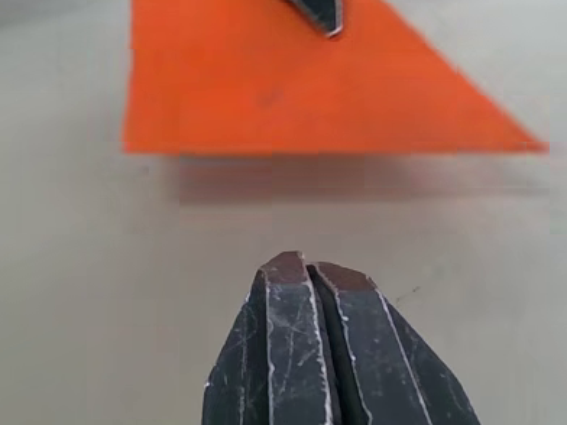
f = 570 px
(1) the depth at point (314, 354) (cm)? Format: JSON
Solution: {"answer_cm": 6.7}
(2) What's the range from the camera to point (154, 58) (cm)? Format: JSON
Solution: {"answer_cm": 19.2}
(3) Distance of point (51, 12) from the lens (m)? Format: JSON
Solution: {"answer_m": 0.268}
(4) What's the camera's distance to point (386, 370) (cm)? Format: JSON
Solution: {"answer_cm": 6.6}
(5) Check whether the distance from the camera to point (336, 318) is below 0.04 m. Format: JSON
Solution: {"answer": false}
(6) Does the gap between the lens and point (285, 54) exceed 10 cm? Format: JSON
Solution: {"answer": true}
